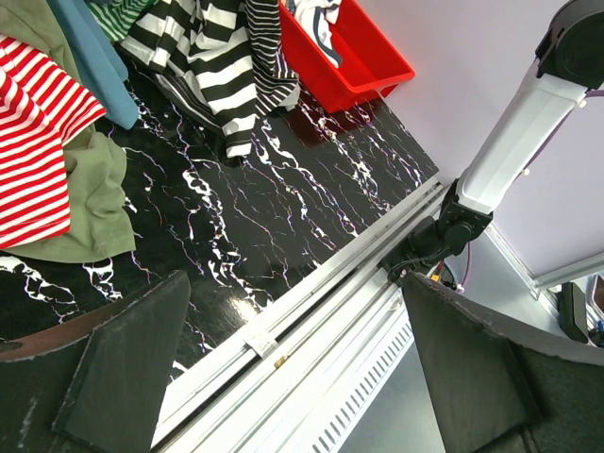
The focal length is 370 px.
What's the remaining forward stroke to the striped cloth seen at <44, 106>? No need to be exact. 21 cm ahead.
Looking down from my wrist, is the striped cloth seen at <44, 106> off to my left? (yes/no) yes
